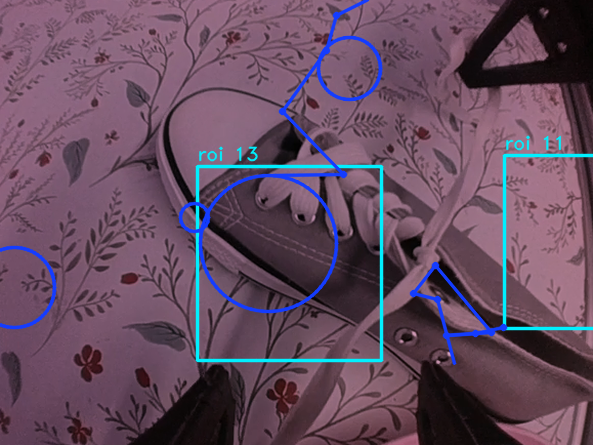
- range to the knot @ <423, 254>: 11.4 cm
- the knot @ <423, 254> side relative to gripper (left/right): Right
